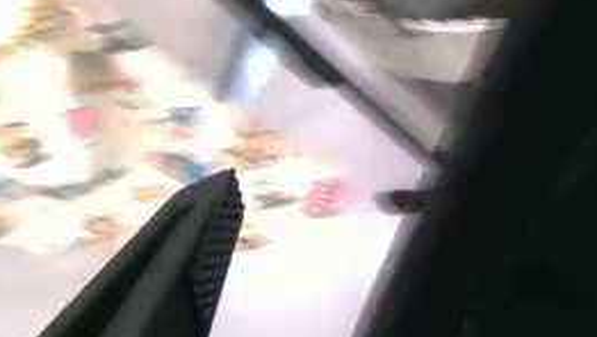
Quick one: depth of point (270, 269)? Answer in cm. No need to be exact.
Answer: Roughly 150 centimeters from the viewpoint.
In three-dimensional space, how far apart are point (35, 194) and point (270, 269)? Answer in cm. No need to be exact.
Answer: 84 centimeters
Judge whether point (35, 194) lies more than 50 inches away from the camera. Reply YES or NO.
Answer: NO.
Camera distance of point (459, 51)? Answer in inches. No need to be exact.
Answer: Point (459, 51) sits about 37 inches away.
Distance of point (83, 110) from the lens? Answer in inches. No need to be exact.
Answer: I'd estimate 25 inches.
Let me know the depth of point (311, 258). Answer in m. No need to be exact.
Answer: Its depth is about 1.45 meters.
